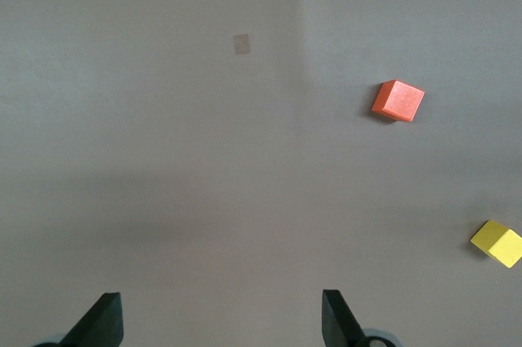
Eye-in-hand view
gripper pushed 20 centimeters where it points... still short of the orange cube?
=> yes
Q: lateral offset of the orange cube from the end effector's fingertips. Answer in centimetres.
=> right: 23.5 centimeters
